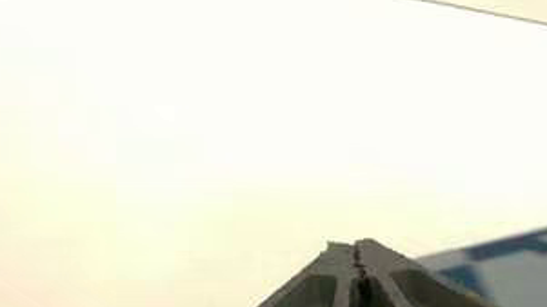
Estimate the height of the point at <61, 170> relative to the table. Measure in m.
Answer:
0.000 meters.
